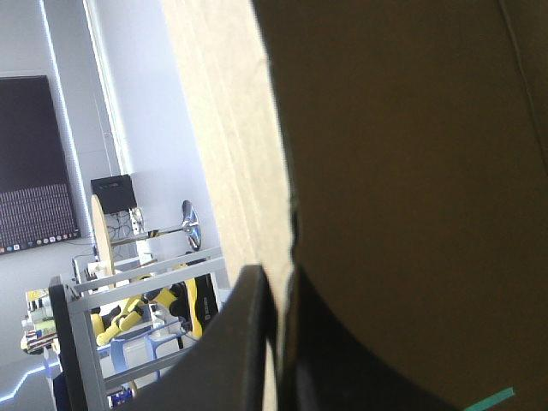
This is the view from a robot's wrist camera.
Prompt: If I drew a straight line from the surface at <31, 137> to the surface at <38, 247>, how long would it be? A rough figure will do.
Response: 3 ft.

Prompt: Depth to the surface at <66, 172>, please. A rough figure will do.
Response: 14 ft.

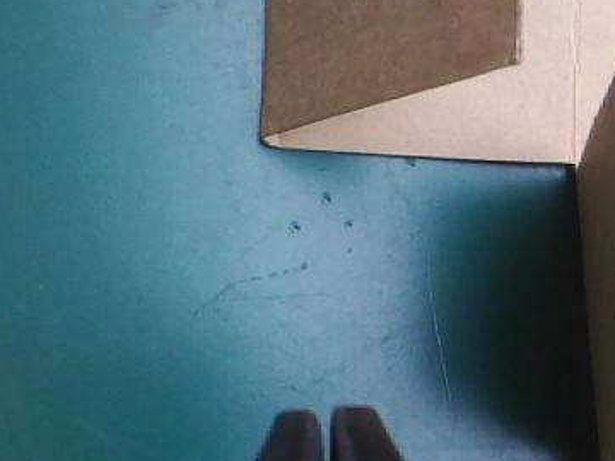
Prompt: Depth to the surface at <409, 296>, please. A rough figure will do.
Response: 1 ft.

